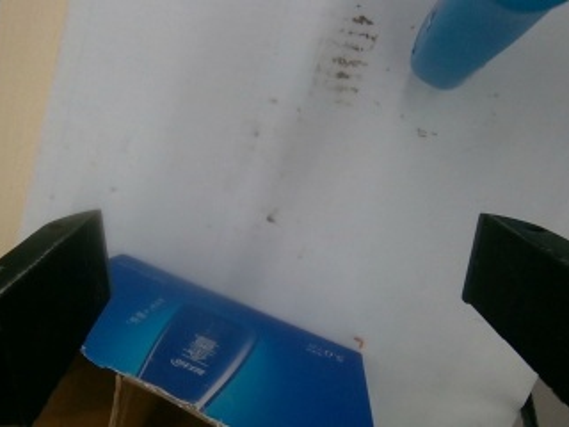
Q: how far between the surface at 148,50 and the surface at 555,363
Answer in millimetres.
A: approx. 360 millimetres
Q: Could you check if the surface at 148,50 is closer to the camera than 200 millimetres? (Y/N)
A: N
Q: In this picture, how far from the camera is the surface at 544,410? Answer in millimetres.
A: approx. 338 millimetres
Q: Say the depth of the surface at 216,80. Answer in millimetres.
A: approx. 336 millimetres
